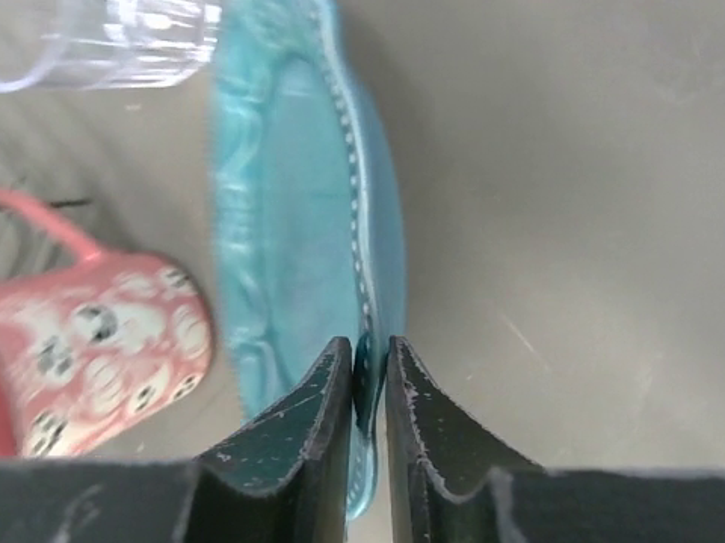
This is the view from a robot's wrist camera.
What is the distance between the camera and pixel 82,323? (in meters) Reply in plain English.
The camera is separated from pixel 82,323 by 0.259 meters.
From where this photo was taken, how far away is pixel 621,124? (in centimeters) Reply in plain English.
The camera sees pixel 621,124 at a depth of 22.0 centimeters.
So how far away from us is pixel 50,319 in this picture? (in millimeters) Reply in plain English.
From where the picture was taken, pixel 50,319 is about 250 millimeters away.
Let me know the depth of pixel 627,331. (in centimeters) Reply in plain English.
Pixel 627,331 lies at roughly 23.4 centimeters from the camera.
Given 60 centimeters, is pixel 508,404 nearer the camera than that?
yes
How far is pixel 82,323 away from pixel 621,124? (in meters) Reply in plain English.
The Euclidean distance from pixel 82,323 to pixel 621,124 measures 0.236 meters.
